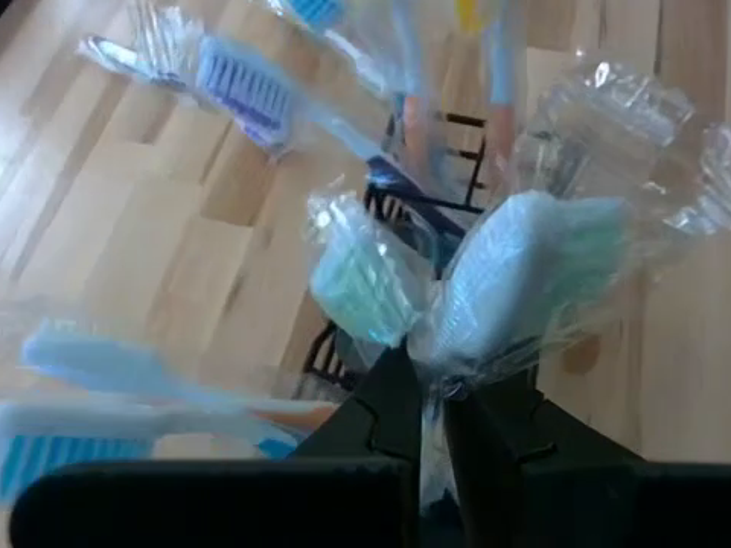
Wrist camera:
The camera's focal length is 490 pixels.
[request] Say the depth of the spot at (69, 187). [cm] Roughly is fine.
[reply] 33 cm
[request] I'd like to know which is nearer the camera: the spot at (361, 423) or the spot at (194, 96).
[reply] the spot at (361, 423)
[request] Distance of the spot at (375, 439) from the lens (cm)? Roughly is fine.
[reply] 6 cm
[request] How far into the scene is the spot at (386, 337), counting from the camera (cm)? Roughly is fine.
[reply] 10 cm
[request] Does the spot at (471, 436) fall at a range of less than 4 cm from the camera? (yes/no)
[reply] no
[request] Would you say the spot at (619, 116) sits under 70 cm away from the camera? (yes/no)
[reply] yes
